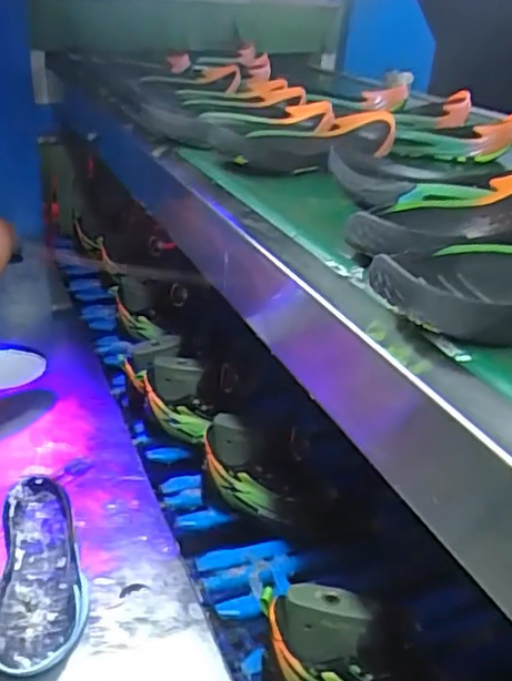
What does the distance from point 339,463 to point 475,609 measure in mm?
218

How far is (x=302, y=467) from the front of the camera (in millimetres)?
818

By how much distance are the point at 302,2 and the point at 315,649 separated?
5.778 feet

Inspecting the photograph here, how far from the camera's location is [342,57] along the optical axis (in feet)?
6.836

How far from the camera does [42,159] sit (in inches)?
64.89

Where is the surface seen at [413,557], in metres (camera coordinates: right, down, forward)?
(0.185, 0.256, 0.792)

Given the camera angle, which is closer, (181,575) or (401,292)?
(401,292)

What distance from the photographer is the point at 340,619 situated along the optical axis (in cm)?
59.6

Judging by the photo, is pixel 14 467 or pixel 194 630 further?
pixel 14 467

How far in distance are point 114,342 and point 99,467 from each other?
1.272ft

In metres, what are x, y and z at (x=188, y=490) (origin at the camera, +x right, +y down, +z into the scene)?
(-0.094, 0.207, 0.909)

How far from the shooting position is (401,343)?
1.446 feet

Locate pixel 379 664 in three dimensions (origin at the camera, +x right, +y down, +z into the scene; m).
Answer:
(0.108, 0.287, 0.592)

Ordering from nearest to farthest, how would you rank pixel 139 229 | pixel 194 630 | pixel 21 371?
pixel 194 630, pixel 21 371, pixel 139 229

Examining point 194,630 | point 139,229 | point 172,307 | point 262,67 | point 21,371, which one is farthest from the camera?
point 139,229

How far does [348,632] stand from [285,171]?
0.494m

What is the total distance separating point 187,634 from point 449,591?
31.1cm

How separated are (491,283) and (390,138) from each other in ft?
1.449

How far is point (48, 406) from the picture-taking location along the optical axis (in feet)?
3.251

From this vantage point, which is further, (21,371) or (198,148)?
(21,371)

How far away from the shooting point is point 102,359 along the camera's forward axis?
1.205 metres

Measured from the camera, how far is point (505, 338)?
0.414 meters

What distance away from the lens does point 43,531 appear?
74.7cm
